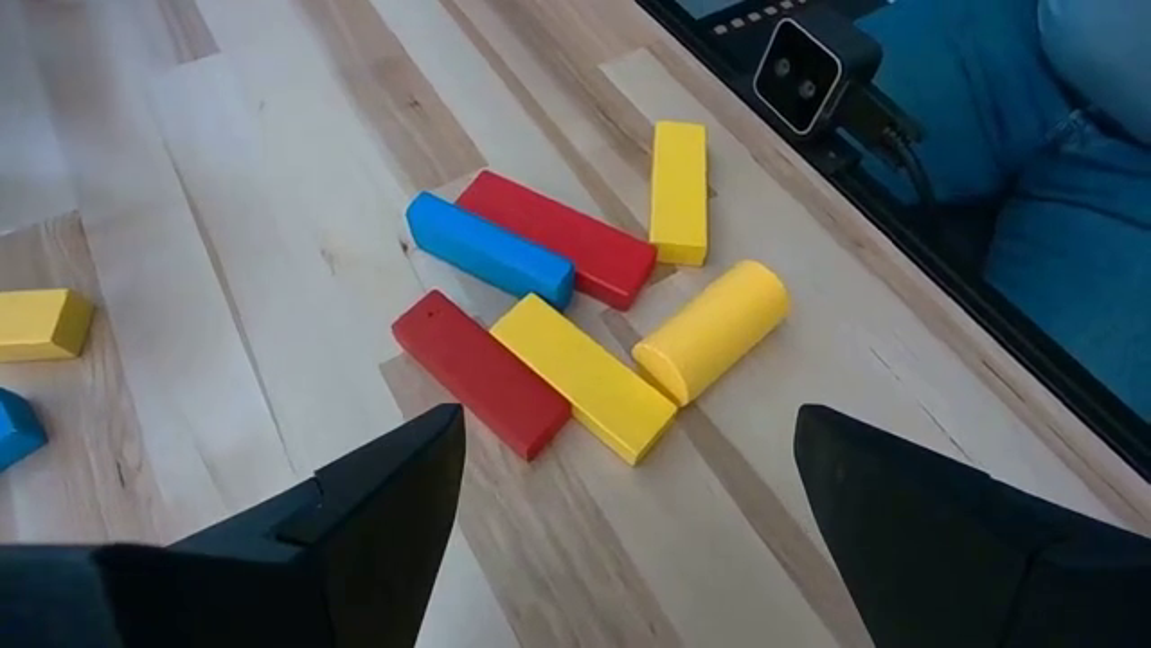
(1) The arm must reach the yellow cylinder at pixel x=729, y=317, starting from the blue block at pixel x=473, y=243; which direction across the image is that, right or left?
Solution: Right
(2) A sideways reach starts at the yellow cylinder at pixel x=729, y=317 and ends at the blue block at pixel x=473, y=243. Which image direction is that, left or right?
Solution: Left
